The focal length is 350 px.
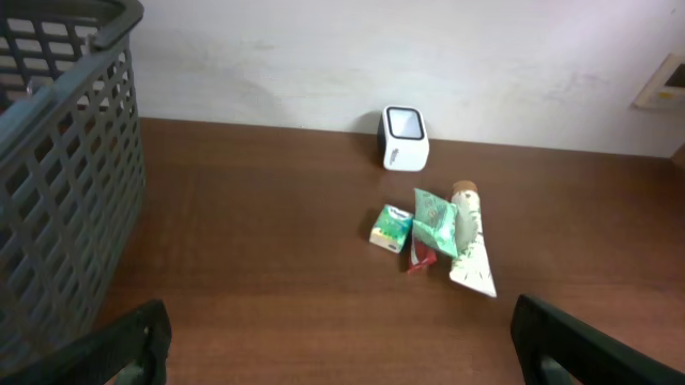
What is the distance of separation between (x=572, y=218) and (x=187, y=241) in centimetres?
70.7

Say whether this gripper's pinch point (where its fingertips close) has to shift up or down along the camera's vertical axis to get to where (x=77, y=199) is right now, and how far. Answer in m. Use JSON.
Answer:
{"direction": "up", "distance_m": 0.028}

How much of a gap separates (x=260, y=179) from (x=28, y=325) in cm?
40.6

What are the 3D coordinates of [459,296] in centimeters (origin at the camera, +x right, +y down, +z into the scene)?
(17.0, 15.1, 50.4)

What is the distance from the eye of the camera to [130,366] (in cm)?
8.5

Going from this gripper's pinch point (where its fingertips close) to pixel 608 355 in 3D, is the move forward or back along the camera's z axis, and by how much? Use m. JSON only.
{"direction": "back", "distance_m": 0.033}

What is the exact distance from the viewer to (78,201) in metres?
0.31

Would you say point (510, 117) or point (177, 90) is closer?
point (177, 90)

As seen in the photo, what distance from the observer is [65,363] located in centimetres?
6.5

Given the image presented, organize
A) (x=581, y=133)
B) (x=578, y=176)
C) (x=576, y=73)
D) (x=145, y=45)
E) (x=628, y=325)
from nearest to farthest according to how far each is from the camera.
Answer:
(x=628, y=325) < (x=145, y=45) < (x=576, y=73) < (x=578, y=176) < (x=581, y=133)

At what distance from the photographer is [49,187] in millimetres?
266

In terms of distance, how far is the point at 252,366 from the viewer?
1.274 ft

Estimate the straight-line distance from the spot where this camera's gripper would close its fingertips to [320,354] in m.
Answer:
0.35

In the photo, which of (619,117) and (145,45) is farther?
(619,117)

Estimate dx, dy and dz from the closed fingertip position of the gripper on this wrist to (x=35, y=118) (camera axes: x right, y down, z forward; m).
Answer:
(-0.207, -0.085, 0.137)

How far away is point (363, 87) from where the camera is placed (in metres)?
0.74

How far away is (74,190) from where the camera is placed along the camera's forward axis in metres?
0.30

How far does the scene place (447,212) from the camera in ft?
1.75

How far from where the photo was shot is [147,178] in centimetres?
59.1

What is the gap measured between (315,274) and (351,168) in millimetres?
270

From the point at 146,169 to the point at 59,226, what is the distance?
0.35 meters

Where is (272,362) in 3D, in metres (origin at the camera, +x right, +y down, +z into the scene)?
(-0.081, 0.193, 0.396)

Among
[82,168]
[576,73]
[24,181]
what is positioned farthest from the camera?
[576,73]

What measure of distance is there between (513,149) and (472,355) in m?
0.59

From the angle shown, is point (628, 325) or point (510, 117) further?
point (510, 117)

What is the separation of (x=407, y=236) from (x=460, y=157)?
12.61 inches

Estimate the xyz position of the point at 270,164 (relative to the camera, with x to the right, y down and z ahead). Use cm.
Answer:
(-14.0, -5.6, 67.0)
